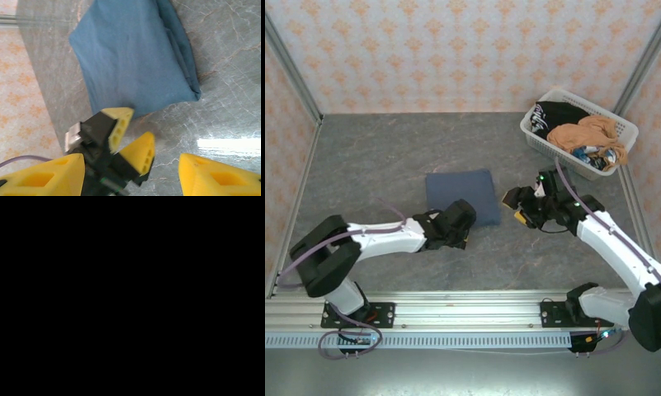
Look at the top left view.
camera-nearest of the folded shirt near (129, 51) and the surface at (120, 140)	surface at (120, 140)
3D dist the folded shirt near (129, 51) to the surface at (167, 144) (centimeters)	15.9
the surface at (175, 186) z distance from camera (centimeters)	28.6
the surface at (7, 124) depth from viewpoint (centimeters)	65.2
